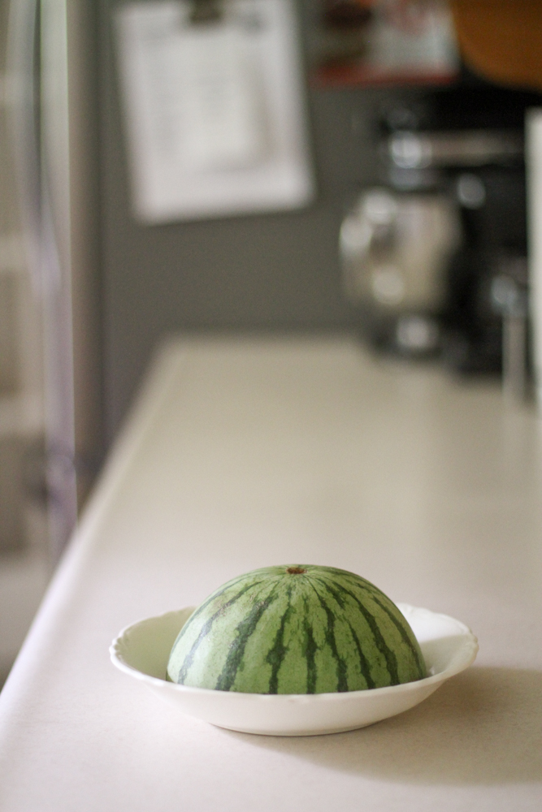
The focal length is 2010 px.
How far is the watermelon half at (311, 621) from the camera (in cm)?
87.5
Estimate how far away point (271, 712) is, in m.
0.878
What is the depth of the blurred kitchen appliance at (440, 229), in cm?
222.2
